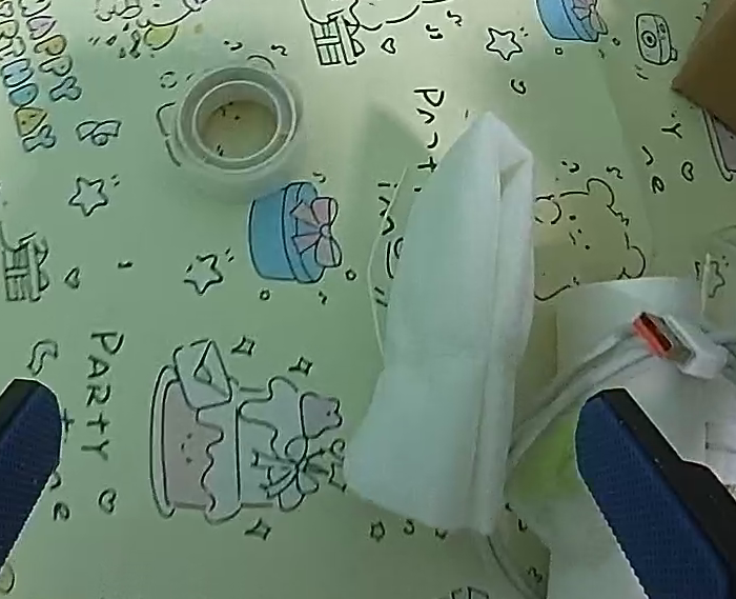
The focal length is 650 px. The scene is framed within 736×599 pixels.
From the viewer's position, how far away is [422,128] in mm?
219

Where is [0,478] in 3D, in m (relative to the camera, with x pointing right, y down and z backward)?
(-0.051, 0.028, -0.080)

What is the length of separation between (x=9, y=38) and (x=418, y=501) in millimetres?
225

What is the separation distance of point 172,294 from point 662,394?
0.500 feet

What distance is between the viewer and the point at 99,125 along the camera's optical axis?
8.28 inches

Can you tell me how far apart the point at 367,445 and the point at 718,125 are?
0.609ft

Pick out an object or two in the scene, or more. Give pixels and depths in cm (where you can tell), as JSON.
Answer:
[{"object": "folded white tissue", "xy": [456, 342], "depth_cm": 14.7}, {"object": "party-print table", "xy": [99, 332], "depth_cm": 20.0}, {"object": "coiled white USB cable", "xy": [688, 347]}, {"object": "clear tape roll", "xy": [238, 132]}]

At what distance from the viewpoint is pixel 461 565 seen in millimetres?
197

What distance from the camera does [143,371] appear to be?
199mm

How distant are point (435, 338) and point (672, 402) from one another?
7.4 centimetres

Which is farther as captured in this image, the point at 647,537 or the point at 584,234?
the point at 584,234

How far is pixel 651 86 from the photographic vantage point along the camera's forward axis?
0.747 ft

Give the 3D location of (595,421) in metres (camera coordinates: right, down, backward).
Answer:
(0.040, 0.022, -0.108)

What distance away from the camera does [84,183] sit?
0.207 metres

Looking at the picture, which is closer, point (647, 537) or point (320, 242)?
point (647, 537)

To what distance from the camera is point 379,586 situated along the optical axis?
193 mm

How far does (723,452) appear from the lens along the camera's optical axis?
6.63 inches
